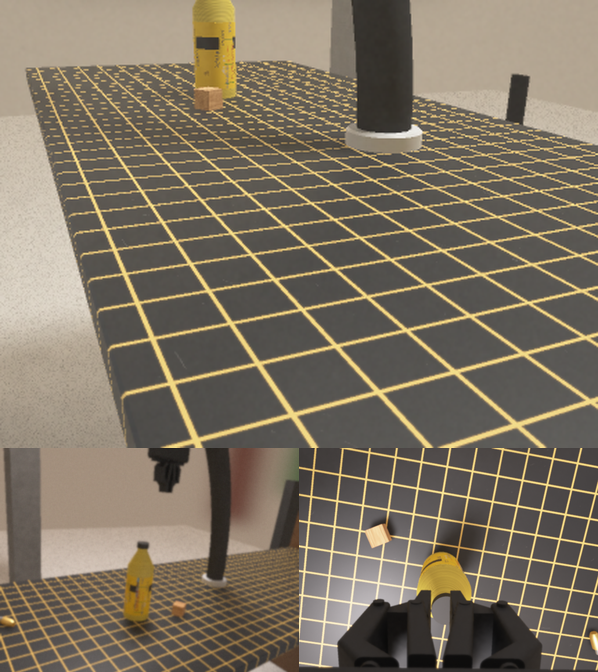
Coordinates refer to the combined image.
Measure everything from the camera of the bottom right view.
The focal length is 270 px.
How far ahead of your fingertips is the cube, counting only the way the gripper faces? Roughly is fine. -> 12 inches.
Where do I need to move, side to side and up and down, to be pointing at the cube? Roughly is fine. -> The offset is 4 inches to the left and 0 inches up.
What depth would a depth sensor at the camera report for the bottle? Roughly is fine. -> Maybe 12 inches.
